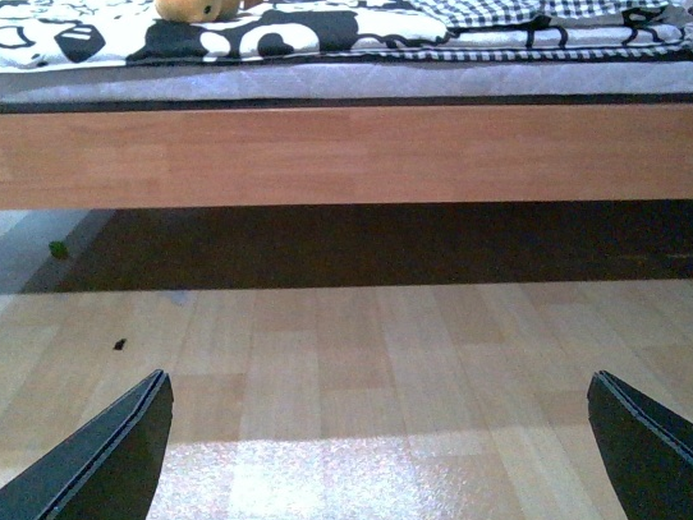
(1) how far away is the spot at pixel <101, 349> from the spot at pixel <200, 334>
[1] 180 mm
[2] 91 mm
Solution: 1
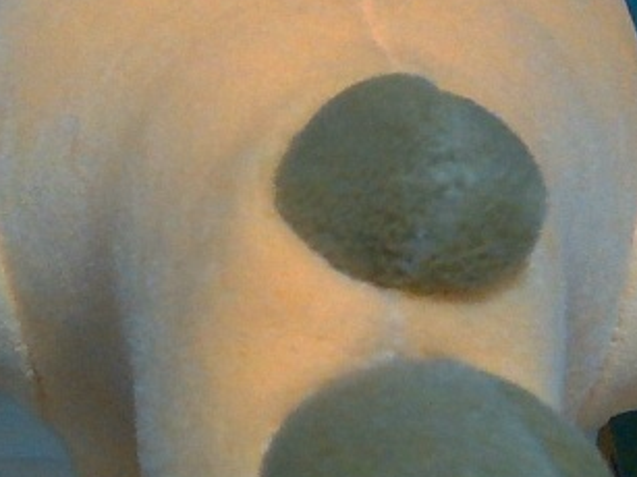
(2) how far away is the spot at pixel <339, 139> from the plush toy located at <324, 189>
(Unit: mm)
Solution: 4 mm
